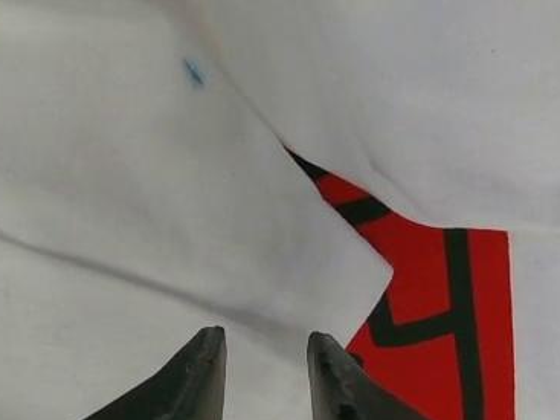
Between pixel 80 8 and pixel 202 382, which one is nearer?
pixel 202 382

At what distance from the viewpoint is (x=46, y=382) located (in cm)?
17.1

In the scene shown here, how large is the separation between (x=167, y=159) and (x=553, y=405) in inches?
5.51

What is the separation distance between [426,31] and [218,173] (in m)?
0.06

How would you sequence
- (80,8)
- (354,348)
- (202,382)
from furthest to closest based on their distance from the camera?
1. (354,348)
2. (80,8)
3. (202,382)

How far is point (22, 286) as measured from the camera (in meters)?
0.16

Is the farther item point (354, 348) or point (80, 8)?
point (354, 348)

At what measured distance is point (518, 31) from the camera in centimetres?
15.6

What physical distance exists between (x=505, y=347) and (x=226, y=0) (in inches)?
4.95

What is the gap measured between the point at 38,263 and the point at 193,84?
0.07m

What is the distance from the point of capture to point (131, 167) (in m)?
0.16

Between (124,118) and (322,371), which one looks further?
(124,118)

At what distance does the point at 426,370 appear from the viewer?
0.581 feet

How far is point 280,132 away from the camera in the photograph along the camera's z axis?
157mm

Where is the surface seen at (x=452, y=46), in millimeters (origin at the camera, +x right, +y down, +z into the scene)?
(44, -41, 156)

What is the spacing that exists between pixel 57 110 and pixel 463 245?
0.12 metres

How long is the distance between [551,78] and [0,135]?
0.473 feet

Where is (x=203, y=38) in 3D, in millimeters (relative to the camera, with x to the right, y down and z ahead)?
(-19, -42, 154)

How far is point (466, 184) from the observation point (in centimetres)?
16.3

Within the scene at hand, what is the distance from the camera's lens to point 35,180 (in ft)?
0.52

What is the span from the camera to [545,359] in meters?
0.18

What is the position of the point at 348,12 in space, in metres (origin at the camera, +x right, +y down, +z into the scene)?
(0.017, -0.048, 0.153)

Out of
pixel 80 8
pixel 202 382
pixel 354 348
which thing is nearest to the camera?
pixel 202 382
